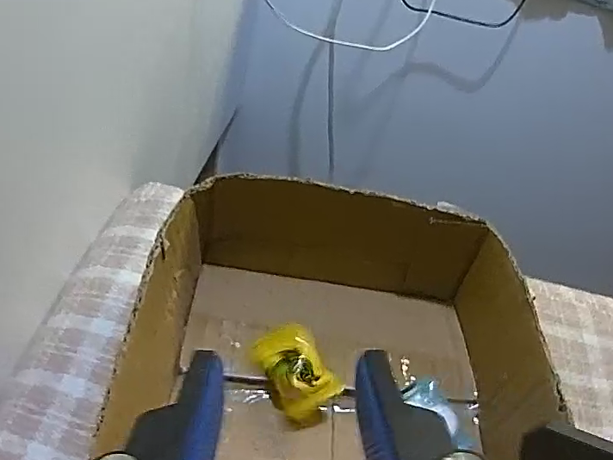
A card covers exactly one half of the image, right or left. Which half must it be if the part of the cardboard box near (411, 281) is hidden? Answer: right
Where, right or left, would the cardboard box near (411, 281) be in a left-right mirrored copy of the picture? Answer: left
